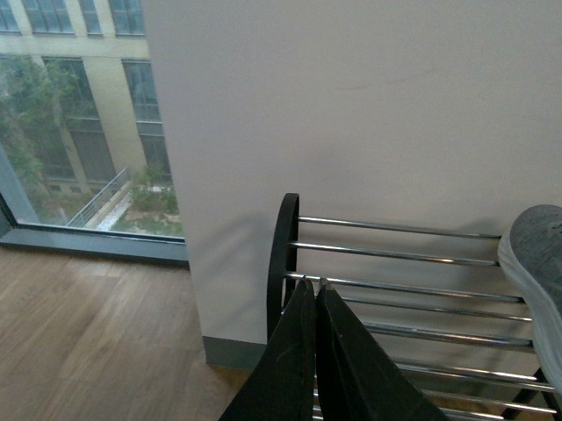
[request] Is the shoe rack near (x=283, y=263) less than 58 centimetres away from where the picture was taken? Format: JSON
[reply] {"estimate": true}
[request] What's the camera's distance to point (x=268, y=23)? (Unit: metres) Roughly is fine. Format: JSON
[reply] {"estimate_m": 0.39}
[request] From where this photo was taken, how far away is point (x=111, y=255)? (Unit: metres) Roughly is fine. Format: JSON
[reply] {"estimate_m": 1.24}
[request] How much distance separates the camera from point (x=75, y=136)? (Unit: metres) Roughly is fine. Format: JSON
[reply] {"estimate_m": 0.99}
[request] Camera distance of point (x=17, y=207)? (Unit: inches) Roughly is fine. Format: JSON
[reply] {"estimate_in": 48}
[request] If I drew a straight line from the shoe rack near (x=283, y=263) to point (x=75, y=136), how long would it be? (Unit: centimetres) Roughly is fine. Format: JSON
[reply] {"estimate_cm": 91}
